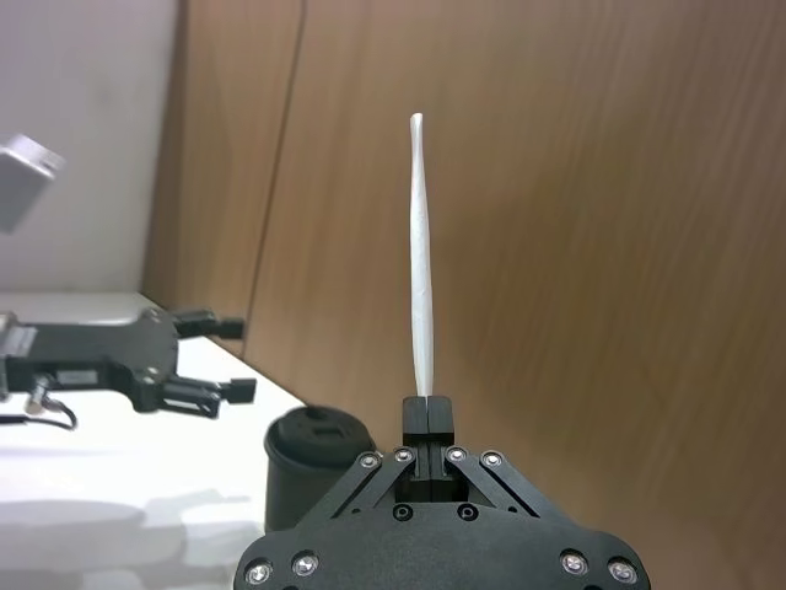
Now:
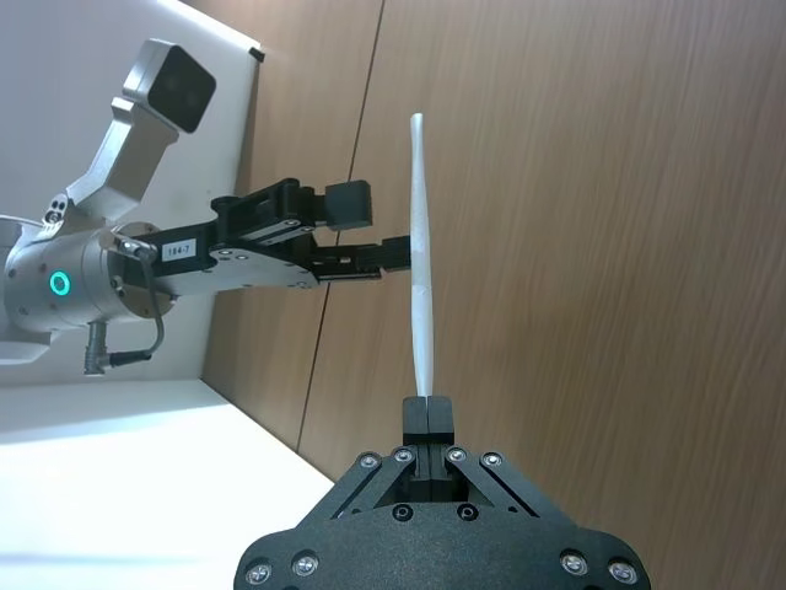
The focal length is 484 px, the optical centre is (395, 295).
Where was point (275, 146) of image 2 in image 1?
[213, 35]
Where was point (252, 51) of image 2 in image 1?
out of view
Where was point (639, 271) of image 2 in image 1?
[586, 155]
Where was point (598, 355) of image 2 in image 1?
[542, 243]
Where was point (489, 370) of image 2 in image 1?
[435, 264]
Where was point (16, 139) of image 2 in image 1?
out of view
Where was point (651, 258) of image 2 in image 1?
[599, 142]
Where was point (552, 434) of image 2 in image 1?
[494, 323]
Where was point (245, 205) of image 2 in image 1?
moved
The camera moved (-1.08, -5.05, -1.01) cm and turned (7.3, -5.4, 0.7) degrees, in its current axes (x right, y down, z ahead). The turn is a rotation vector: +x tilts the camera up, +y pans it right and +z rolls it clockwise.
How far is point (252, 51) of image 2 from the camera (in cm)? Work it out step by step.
Same point in image 1: out of view, so can't triangulate
Depth ~ 90.4 cm
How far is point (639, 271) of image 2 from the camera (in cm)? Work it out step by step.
Same point in image 1: (586, 155)
Lens distortion: small
Without the rotation = (586, 155) rotated by (-7.3, 5.4, -0.7) degrees = (633, 213)
Parallax in y = 213 - 271 = -58 px
Pixels from centre = 213 - 295 = -82 px
Depth = (focal length * move down - pixels from centre * move ahead) / parallax = (484 * (-5.05) - (-82) * (-1.01)) / (-58) = (-2444.2 - 82.82) / (-58) = -2527.02 / (-58) = 43.6 cm
